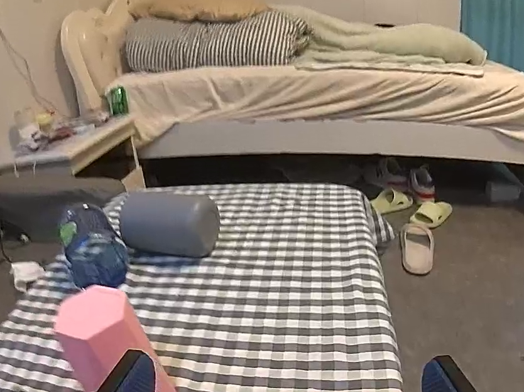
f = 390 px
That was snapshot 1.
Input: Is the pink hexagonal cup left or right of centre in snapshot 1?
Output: left
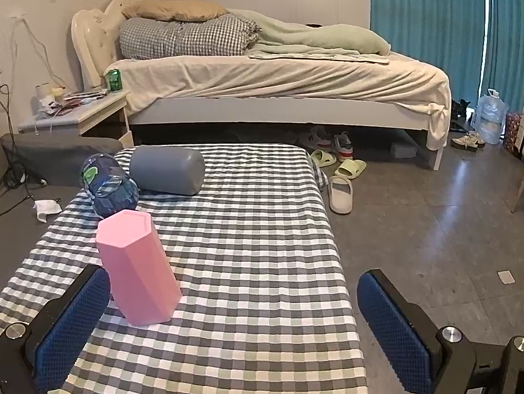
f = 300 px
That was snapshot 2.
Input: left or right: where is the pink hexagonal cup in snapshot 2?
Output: left
